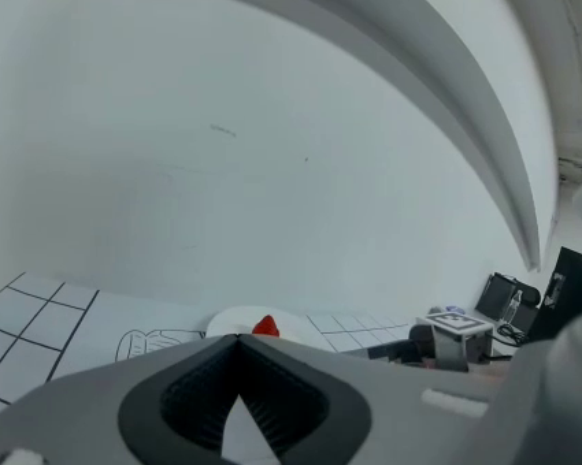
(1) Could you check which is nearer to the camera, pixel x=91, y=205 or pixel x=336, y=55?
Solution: pixel x=91, y=205
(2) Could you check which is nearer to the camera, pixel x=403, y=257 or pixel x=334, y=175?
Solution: pixel x=334, y=175
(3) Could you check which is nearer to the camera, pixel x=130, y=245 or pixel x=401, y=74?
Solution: pixel x=130, y=245
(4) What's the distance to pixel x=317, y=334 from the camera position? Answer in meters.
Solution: 0.357
